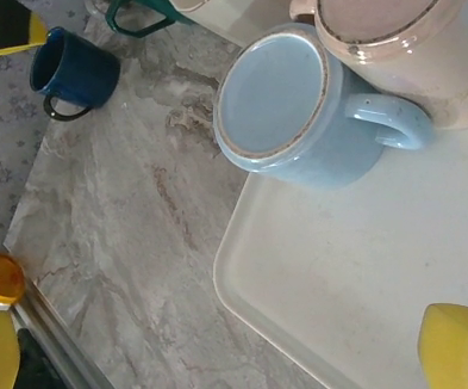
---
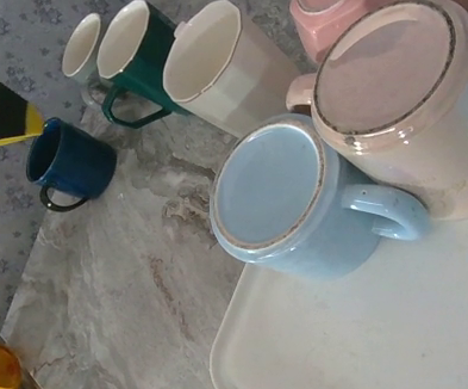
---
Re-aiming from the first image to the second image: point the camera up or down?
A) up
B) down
A) up
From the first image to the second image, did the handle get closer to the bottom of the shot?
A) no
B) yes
B) yes
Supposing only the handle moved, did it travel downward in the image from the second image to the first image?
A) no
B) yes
A) no
